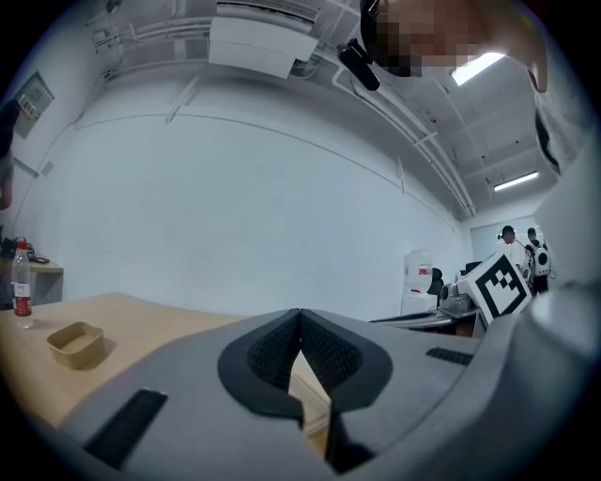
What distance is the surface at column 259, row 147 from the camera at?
About 0.94 m
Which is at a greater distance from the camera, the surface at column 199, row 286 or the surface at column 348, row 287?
The surface at column 348, row 287
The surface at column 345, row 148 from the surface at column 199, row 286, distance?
About 1.69 m
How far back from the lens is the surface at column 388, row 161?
About 1.58 m
